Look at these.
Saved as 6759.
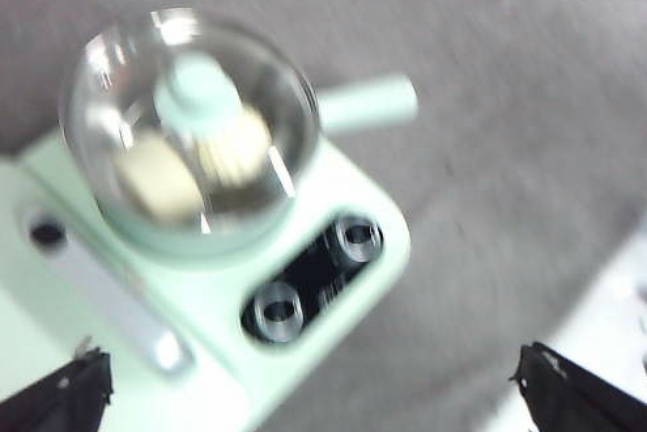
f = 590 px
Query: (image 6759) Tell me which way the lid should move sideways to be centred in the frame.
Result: right
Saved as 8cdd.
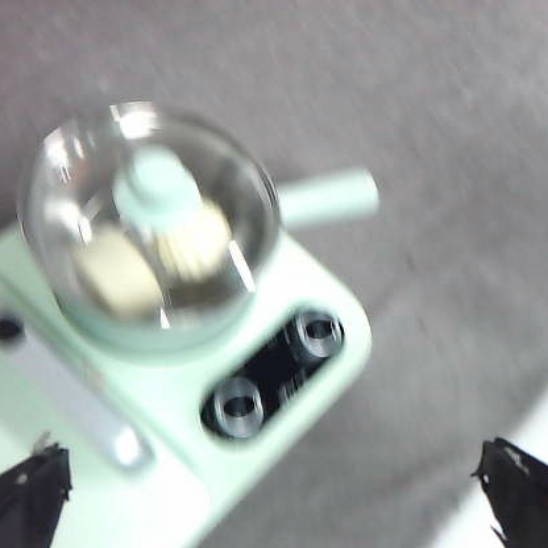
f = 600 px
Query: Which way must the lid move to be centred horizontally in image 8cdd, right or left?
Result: right
